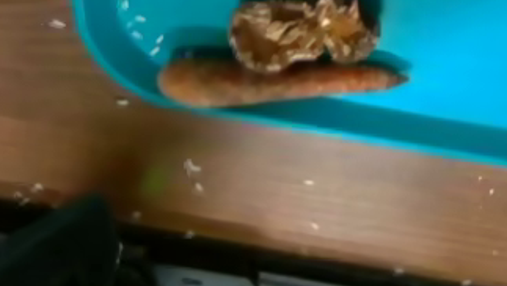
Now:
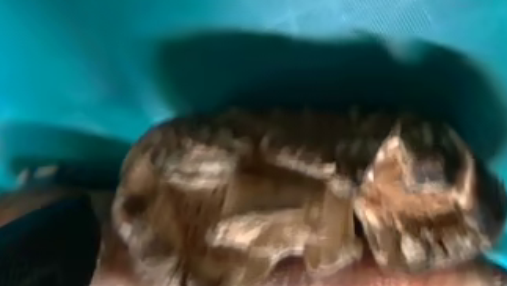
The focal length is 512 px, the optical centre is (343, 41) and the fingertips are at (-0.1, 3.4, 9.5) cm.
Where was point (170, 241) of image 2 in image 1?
[249, 44]
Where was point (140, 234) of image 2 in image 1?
[237, 42]
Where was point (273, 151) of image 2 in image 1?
[284, 2]
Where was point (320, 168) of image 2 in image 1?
[301, 5]
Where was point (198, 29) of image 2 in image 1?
out of view
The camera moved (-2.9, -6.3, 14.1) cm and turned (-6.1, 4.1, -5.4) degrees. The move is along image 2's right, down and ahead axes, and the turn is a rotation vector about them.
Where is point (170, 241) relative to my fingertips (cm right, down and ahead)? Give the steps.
In image 1: (249, 44)
Lens distortion: small
Without the rotation = (249, 44) rotated by (6.1, -4.1, 5.4) degrees = (213, -22)
Parallax in y = -22 - 241 = -263 px
Pixels from centre = -22 - 41 = -63 px
Depth = (focal length × move down - pixels from centre × move ahead) / parallax = (512 × (-6.3) - (-63) × 14.1) / (-263) = (-3225.6 - (-888.3)) / (-263) = -2337.3 / (-263) = 8.9 cm
Right of the camera = (x - centre x) × depth / focal length = (170 - 343) × 8.9 / 512 = -3.0 cm
Down from the camera = (y - centre y) × depth / focal length = (241 - 41) × 8.9 / 512 = 3.5 cm
Offset = (right, down, depth) - fingertips = (-3.0, 3.5, 8.9) - (-0.1, 3.4, 9.5) = (-2.9, 0.1, -0.6) cm
Between the fingers? maybe
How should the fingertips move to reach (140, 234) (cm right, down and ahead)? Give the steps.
In image 1: (237, 42)
Lens distortion: small
Without the rotation = (237, 42) rotated by (6.1, -4.1, 5.4) degrees = (200, -25)
Parallax in y = -25 - 234 = -259 px
Pixels from centre = -25 - 41 = -66 px
Depth = (focal length × move down - pixels from centre × move ahead) / parallax = (512 × (-6.3) - (-66) × 14.1) / (-259) = (-3225.6 - (-930.6)) / (-259) = -2295 / (-259) = 8.9 cm
Right of the camera = (x - centre x) × depth / focal length = (140 - 343) × 8.9 / 512 = -3.5 cm
Down from the camera = (y - centre y) × depth / focal length = (234 - 41) × 8.9 / 512 = 3.4 cm
Offset = (right, down, depth) - fingertips = (-3.5, 3.4, 8.9) - (-0.1, 3.4, 9.5) = (-3.4, 0.0, -0.6) cm
Between the fingers? maybe
